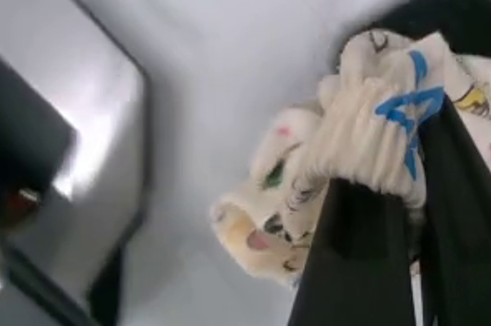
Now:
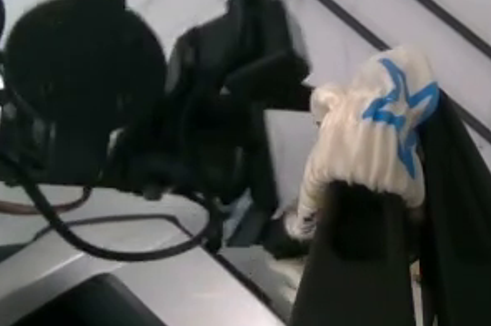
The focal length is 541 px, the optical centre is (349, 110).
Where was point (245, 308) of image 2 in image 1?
[70, 24]
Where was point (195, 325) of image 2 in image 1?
[6, 32]
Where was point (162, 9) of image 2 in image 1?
out of view
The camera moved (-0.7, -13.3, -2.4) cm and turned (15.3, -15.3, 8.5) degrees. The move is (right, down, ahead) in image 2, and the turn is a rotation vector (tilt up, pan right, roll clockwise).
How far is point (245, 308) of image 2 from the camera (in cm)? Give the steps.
Same point in image 1: (70, 24)
Lens distortion: small
Corrected for the turn = (70, 24) rotated by (-15.3, 15.3, -8.5) degrees = (236, 199)
Parallax in y = 199 - 308 = -109 px
Pixels from centre = 199 - 110 = 89 px
Depth = (focal length · move down - pixels from centre · move ahead) / parallax = (541 · (-13.3) - 89 · (-2.4)) / (-109) = (-7195.3 - (-213.6)) / (-109) = -6981.7 / (-109) = 64.1 cm
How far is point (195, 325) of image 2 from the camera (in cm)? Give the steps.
Same point in image 1: (6, 32)
Lens distortion: small
Corrected for the turn = (6, 32) rotated by (-15.3, 15.3, -8.5) degrees = (184, 214)
Parallax in y = 214 - 325 = -111 px
Pixels from centre = 214 - 110 = 104 px
Depth = (focal length · move down - pixels from centre · move ahead) / parallax = (541 · (-13.3) - 104 · (-2.4)) / (-111) = (-7195.3 - (-249.6)) / (-111) = -6945.7 / (-111) = 62.6 cm
